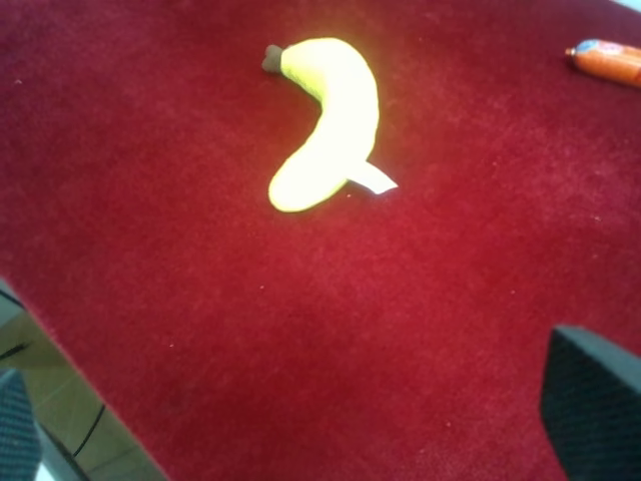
Quick one: depth of the curved yellow plush banana seen at column 331, row 125? Use cm. Answer: 46 centimetres
I'd like the distance from the camera to the spot at column 355, row 263. Use cm. Answer: 43 centimetres
What's the distance to the spot at column 441, row 135 from the camera position? Use cm. Answer: 50 centimetres
I want to know how far the spot at column 149, row 410 is from the curved yellow plush banana seen at column 331, row 125. Use cm. Answer: 24 centimetres
Not the pixel distance, the real one: how far is the spot at column 355, row 263 from the spot at column 209, row 266? Use cm. Answer: 10 centimetres
